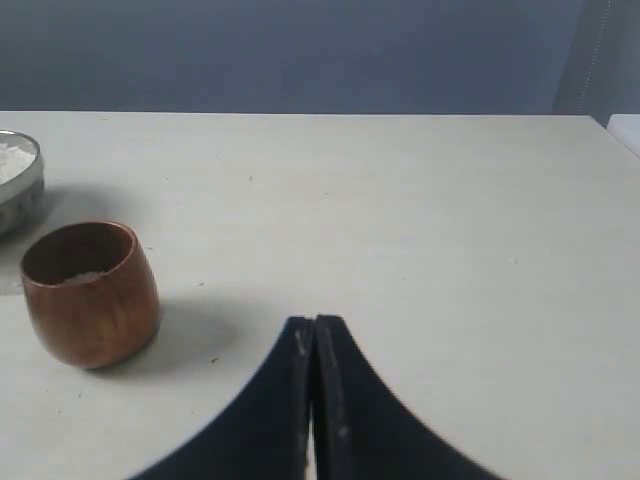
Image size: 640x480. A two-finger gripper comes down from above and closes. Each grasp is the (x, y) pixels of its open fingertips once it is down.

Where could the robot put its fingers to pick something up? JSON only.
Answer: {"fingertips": [[13, 317], [164, 266]]}

